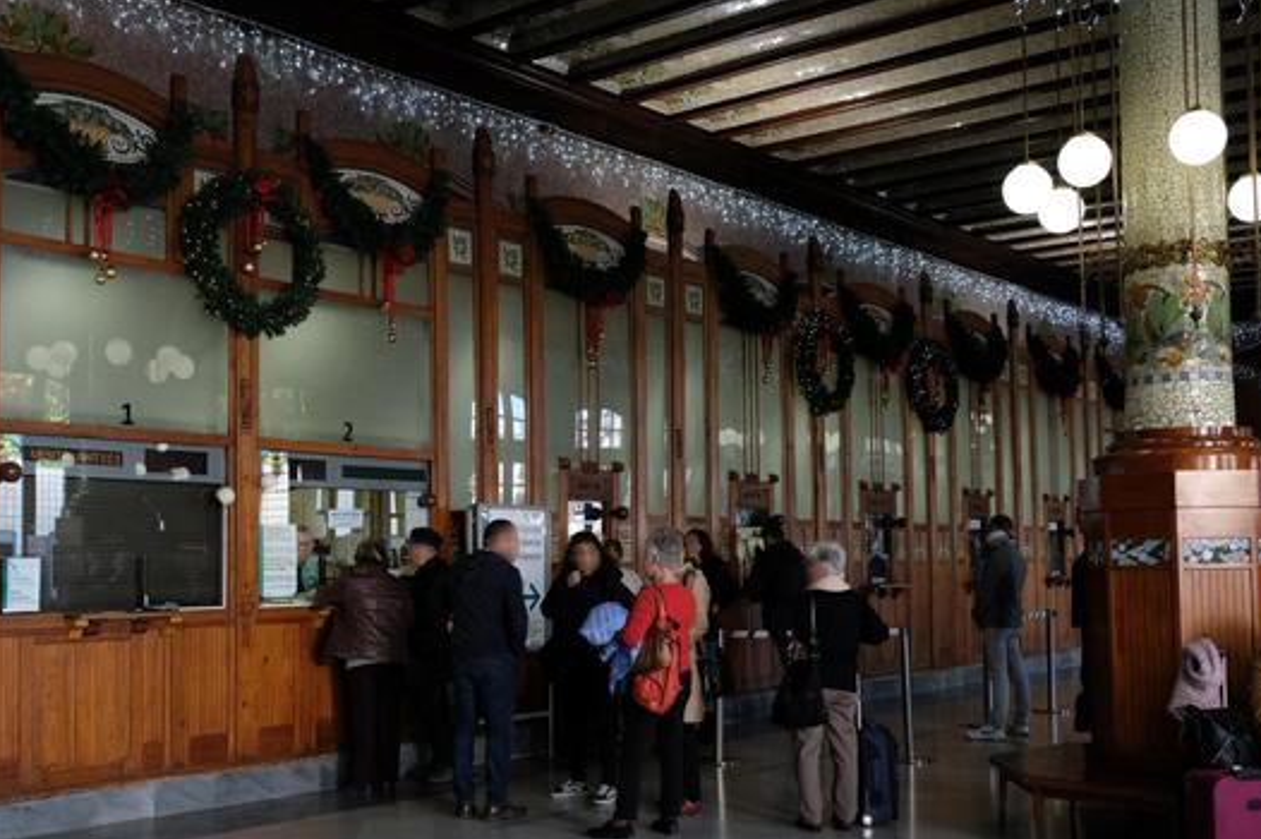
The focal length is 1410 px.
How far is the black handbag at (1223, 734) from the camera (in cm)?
560.2
